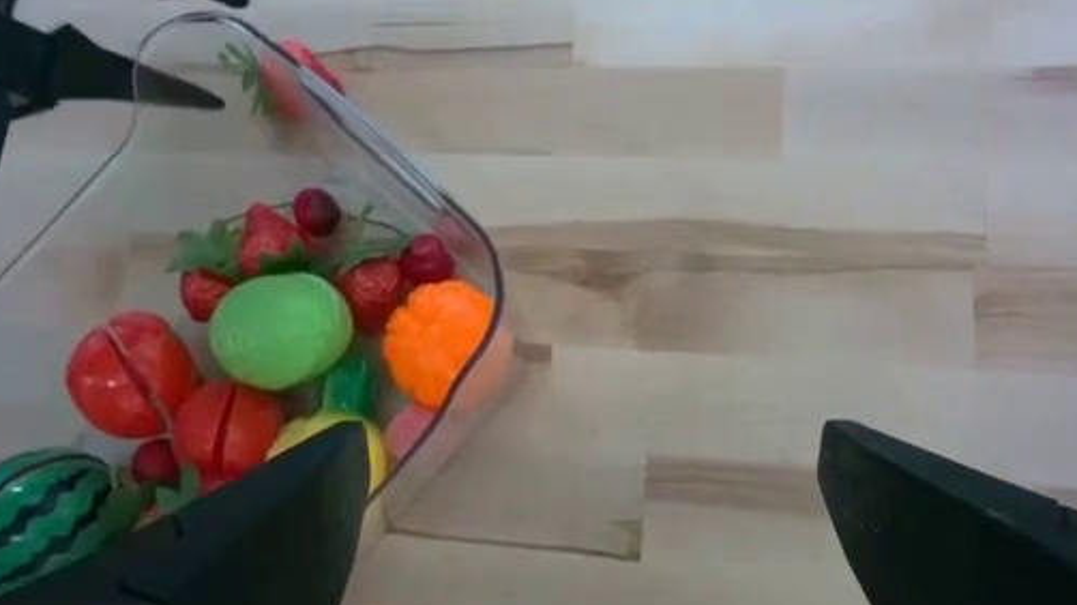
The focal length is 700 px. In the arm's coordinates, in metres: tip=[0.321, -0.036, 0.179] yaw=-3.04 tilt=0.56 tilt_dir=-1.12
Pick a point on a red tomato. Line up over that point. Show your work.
Red tomato: pixel (129, 367)
Spot straight below the gripper: (670, 450)
Gap right in the picture ~ -0.216 m
Gap up in the picture ~ 0.032 m
Picture right, in the arm's axes = (cos(yaw), sin(yaw)) = (cos(-3.04), sin(-3.04)) = (-0.995, -0.101)
Picture up, in the arm's axes = (-sin(yaw), cos(yaw)) = (0.101, -0.995)
Move = gap right * picture right + gap up * picture up = -0.216 * (-0.995, -0.101) + 0.032 * (0.101, -0.995) = (0.218, -0.010) m
New position = tip + move = (0.321, -0.036) + (0.218, -0.010) = (0.539, -0.046) m
Distance to move = sqrt(0.218**2 + (-0.010)**2) = 0.218 m
Already lined up (within 0.02 m)? 0.218 >= 0.02, so no
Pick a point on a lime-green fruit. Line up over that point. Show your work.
Lime-green fruit: pixel (282, 316)
Spot straight below the gripper: (670, 450)
Gap right in the picture ~ -0.142 m
Gap up in the picture ~ 0.050 m
Picture right, in the arm's axes = (cos(yaw), sin(yaw)) = (cos(-3.04), sin(-3.04)) = (-0.995, -0.101)
Picture up, in the arm's axes = (-sin(yaw), cos(yaw)) = (0.101, -0.995)
Move = gap right * picture right + gap up * picture up = -0.142 * (-0.995, -0.101) + 0.050 * (0.101, -0.995) = (0.146, -0.035) m
New position = tip + move = (0.321, -0.036) + (0.146, -0.035) = (0.467, -0.071) m
Distance to move = sqrt(0.146**2 + (-0.035)**2) = 0.150 m
Already lined up (within 0.02 m)? 0.150 >= 0.02, so no
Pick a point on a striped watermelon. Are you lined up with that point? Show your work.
Striped watermelon: pixel (43, 509)
Spot straight below the gripper: (670, 450)
Gap right in the picture ~ -0.242 m
Gap up in the picture ~ -0.025 m
Picture right, in the arm's axes = (cos(yaw), sin(yaw)) = (cos(-3.04), sin(-3.04)) = (-0.995, -0.101)
Picture up, in the arm's axes = (-sin(yaw), cos(yaw)) = (0.101, -0.995)
Move = gap right * picture right + gap up * picture up = -0.242 * (-0.995, -0.101) + (-0.025) * (0.101, -0.995) = (0.238, 0.049) m
New position = tip + move = (0.321, -0.036) + (0.238, 0.049) = (0.559, 0.013) m
Distance to move = sqrt(0.238**2 + 0.049**2) = 0.243 m
Lined up (within 0.02 m)? 0.243 >= 0.02, so no
